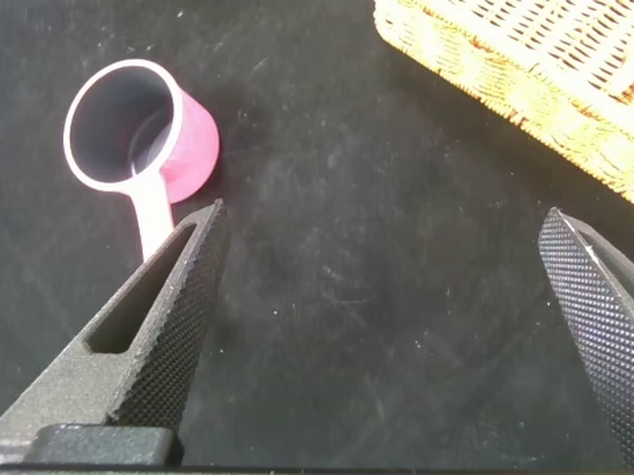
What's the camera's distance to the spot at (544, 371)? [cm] 22.3 centimeters
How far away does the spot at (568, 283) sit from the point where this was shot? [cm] 10.6 centimeters
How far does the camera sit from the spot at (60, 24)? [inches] 15.7 inches
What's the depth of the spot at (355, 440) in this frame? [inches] 9.8 inches
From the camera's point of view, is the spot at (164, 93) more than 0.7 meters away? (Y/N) N
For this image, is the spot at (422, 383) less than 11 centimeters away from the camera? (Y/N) N
